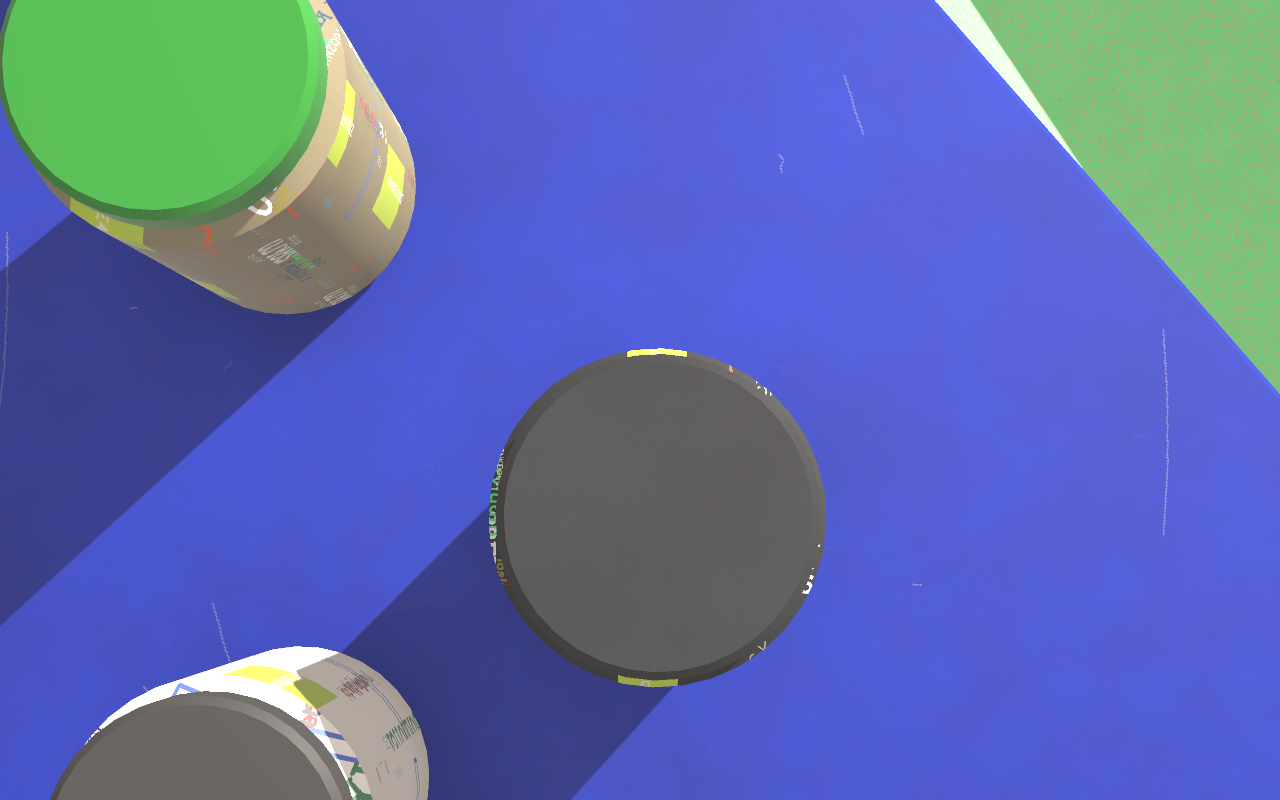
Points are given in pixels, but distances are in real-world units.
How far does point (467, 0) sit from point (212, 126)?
0.569ft

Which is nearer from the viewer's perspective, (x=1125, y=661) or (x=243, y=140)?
(x=243, y=140)

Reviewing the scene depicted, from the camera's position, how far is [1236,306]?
1435 mm

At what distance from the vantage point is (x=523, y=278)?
0.526 m

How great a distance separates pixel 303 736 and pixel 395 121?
0.193 meters

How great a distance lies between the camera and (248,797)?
1.277ft

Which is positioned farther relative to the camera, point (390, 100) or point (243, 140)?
point (390, 100)

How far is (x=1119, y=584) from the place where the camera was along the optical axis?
519 mm

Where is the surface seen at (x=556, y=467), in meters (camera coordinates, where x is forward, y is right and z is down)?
(0.371, -0.019, 0.015)

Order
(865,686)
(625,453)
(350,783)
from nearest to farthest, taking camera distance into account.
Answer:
(625,453)
(350,783)
(865,686)

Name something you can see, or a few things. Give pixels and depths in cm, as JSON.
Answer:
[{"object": "jar", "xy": [214, 140], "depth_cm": 37.8}]

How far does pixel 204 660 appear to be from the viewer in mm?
517

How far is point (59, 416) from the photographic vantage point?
52.3 cm

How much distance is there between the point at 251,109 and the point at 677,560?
14.0 cm

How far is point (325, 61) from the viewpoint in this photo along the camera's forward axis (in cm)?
39.1

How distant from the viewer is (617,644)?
36.8 centimetres

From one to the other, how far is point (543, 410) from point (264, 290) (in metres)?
0.133

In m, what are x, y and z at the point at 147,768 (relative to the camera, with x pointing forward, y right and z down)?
(0.390, -0.115, 0.086)
